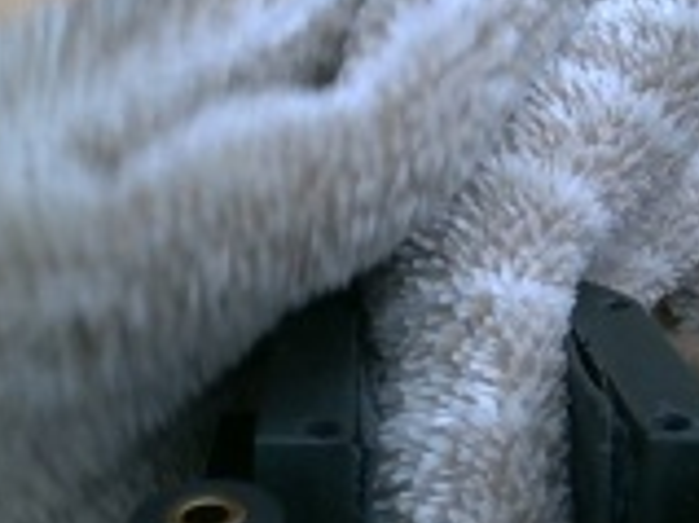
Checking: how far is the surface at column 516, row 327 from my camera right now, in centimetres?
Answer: 8.1 centimetres
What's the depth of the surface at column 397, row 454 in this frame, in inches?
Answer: 3.0 inches
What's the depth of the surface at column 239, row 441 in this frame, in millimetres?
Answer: 79 millimetres
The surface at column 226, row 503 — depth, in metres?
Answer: 0.066 metres
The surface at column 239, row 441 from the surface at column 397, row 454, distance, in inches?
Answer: 0.5 inches
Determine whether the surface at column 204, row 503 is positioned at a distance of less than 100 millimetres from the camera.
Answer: yes
